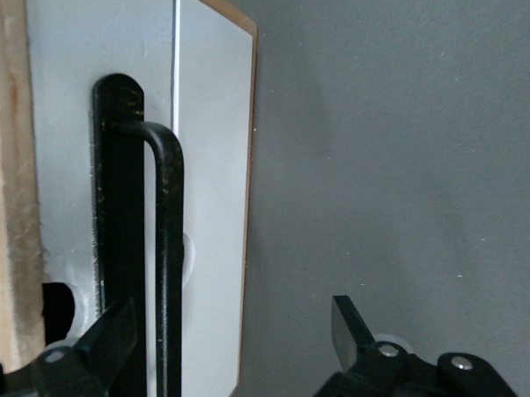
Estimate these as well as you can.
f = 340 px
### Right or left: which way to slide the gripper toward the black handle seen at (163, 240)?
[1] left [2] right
1

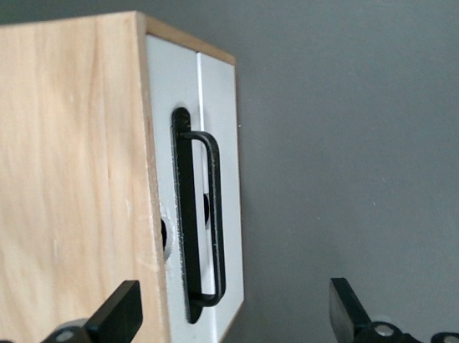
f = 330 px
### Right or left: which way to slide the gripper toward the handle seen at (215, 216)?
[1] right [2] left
2

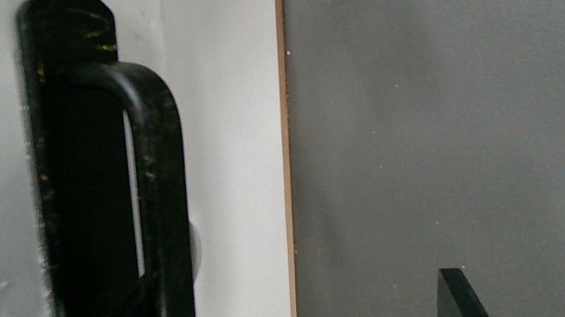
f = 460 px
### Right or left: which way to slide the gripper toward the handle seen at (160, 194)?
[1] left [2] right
1

